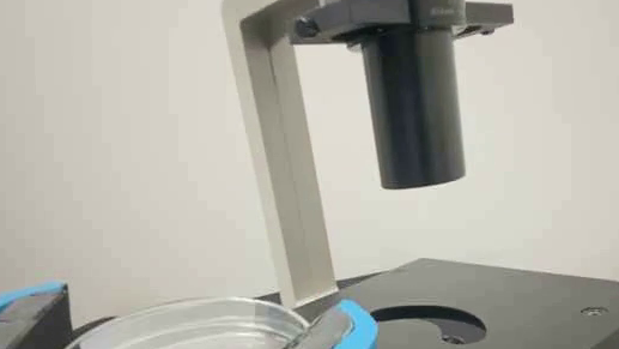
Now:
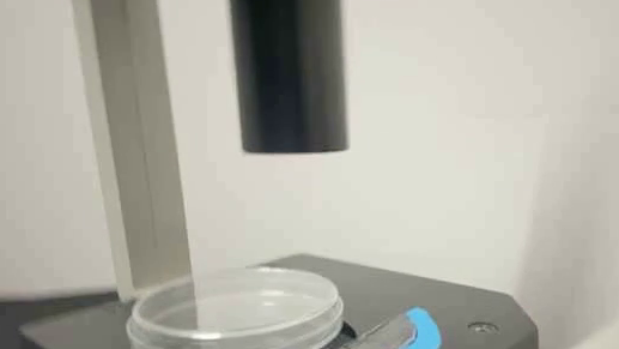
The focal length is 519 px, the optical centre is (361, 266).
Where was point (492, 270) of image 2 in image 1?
hidden
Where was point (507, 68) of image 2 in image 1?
out of view
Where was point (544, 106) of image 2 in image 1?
out of view
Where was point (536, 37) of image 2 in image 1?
out of view
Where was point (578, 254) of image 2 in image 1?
out of view
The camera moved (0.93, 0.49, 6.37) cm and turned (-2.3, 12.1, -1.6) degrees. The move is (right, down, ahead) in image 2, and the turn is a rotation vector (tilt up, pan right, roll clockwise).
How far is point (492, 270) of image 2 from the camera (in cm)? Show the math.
In image 1: hidden, so can't triangulate
Depth ≈ 53.1 cm
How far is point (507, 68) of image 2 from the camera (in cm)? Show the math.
In image 1: out of view, so can't triangulate
Depth ≈ 46.6 cm
